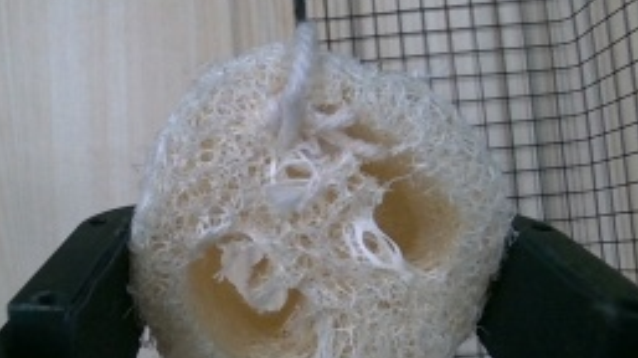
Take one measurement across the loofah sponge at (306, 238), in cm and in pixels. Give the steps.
Actual size ≈ 5.5 cm
Edges: (144, 184), (483, 297)
Size in the image = √((483 - 144)² + (297 - 184)²) = 357 px
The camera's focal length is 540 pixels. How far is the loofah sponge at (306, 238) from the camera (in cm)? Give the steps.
Distance from the camera = focal length × actual size / size in the image = 540 × 5.5 / 357 = 8.3 cm
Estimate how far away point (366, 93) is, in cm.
7.9
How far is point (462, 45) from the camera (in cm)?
28.4
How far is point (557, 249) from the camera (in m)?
0.08
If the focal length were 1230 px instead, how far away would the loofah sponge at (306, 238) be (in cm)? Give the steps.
Distance from the camera = focal length × actual size / size in the image = 1230 × 5.5 / 357 = 18.9 cm
